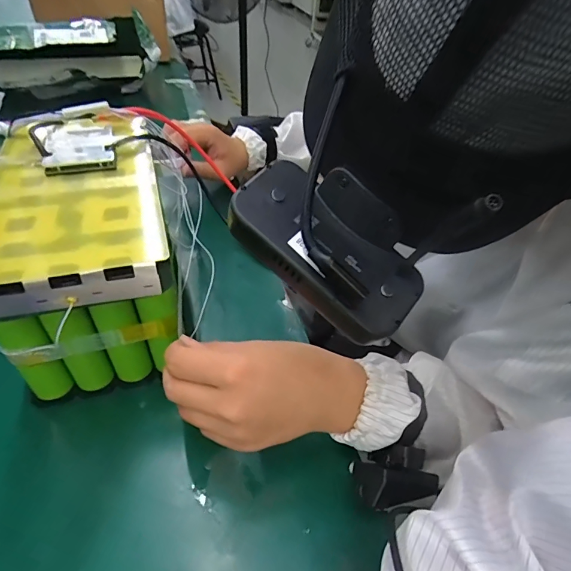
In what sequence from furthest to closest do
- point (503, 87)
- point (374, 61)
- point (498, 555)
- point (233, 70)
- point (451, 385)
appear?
1. point (233, 70)
2. point (451, 385)
3. point (498, 555)
4. point (374, 61)
5. point (503, 87)

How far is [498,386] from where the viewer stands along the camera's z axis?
14.13 inches

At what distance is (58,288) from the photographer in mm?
278

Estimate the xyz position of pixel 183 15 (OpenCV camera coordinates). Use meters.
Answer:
(-0.298, -0.788, 1.217)

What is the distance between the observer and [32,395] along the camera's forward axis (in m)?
0.354

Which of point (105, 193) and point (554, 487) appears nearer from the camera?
point (554, 487)

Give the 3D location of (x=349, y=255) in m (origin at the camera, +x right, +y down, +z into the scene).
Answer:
(0.033, -0.015, 0.202)

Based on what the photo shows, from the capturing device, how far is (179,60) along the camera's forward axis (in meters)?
1.054

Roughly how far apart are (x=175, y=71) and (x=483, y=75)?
3.558 feet

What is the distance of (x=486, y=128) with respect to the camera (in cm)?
15.8

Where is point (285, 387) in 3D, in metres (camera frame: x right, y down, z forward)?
(0.000, 0.068, 0.260)

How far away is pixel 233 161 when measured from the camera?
23.42 inches

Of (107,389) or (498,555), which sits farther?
(107,389)

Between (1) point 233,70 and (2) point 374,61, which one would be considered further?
(1) point 233,70

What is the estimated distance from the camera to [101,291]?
0.940 feet

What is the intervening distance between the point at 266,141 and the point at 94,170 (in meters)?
0.308

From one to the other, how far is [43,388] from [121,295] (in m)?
0.135

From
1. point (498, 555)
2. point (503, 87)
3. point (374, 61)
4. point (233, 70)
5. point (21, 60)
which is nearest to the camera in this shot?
point (503, 87)

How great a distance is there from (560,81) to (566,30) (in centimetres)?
1.6

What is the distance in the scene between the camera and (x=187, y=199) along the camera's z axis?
503 millimetres

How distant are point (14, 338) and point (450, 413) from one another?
1.158 feet

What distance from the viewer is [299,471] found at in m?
0.324

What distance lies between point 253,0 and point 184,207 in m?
1.658
